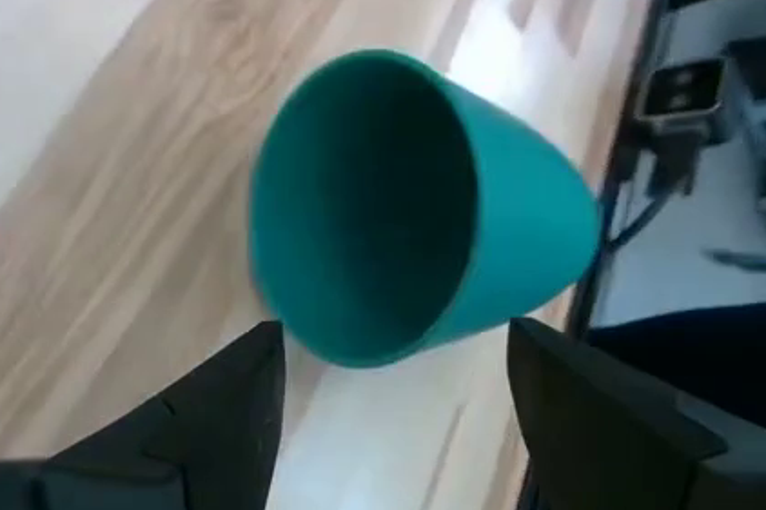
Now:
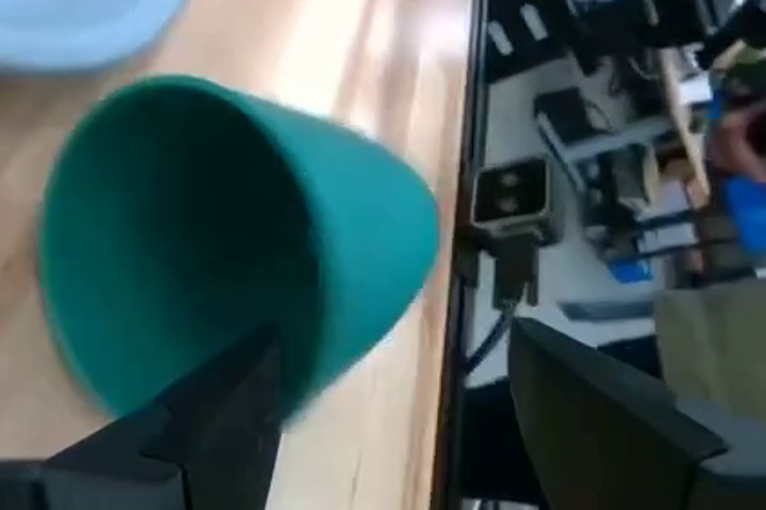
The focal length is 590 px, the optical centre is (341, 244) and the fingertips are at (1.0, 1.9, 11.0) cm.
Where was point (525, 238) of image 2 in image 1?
[690, 137]
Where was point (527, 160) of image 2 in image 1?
[705, 61]
